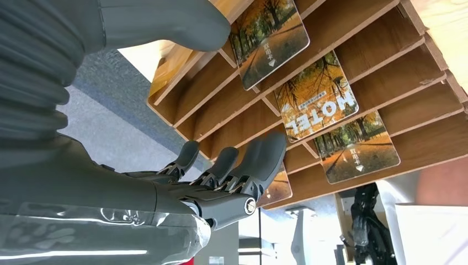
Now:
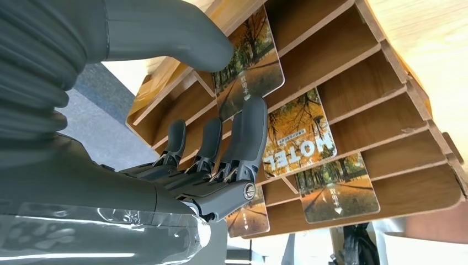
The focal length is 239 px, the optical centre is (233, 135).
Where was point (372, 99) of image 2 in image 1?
[391, 54]
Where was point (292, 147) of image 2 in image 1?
[314, 110]
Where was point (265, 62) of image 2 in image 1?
[288, 27]
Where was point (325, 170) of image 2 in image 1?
[344, 133]
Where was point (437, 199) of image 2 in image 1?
[455, 148]
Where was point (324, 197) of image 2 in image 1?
[344, 157]
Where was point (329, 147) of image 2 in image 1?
[351, 104]
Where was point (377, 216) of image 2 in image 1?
[397, 169]
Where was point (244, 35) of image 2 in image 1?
[264, 4]
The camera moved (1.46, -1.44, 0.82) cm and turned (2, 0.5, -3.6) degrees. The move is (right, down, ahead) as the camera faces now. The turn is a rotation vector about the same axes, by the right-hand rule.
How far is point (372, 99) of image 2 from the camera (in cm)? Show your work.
Match in image 1: (391, 54)
Lens distortion: small
With the camera's turn undone = (391, 54) rotated by (-2, -0.5, 3.6) degrees = (391, 73)
Disparity in y = 73 - 99 = -26 px
Pixels from centre = 73 - 135 = -62 px
Depth = (focal length * move down - pixels from centre * move ahead) / disparity = (239 * (-1.44) - (-62) * 0.82) / (-26) = (-344.16 - (-50.84)) / (-26) = -293.32 / (-26) = 11.3 cm
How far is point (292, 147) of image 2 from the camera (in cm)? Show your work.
Match in image 1: (314, 110)
Lens distortion: small
With the camera's turn undone = (314, 110) rotated by (-2, -0.5, 3.6) degrees = (313, 123)
Disparity in y = 123 - 147 = -24 px
Pixels from centre = 123 - 135 = -12 px
Depth = (focal length * move down - pixels from centre * move ahead) / disparity = (239 * (-1.44) - (-12) * 0.82) / (-24) = (-344.16 - (-9.84)) / (-24) = -334.32 / (-24) = 13.9 cm
